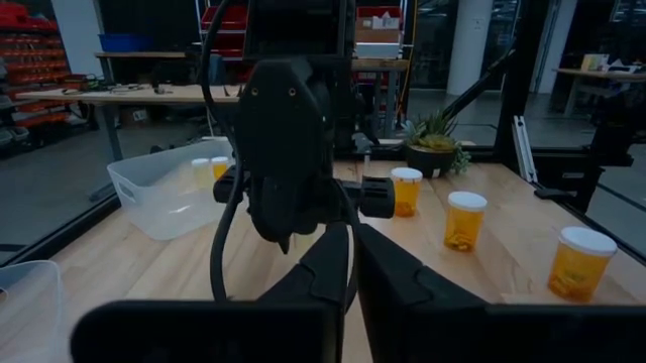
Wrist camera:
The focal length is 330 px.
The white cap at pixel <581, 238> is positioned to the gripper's right.
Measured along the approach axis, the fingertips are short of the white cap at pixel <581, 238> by 7.6in.
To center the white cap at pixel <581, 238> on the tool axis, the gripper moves 9.8in to the right and 4.3in down.
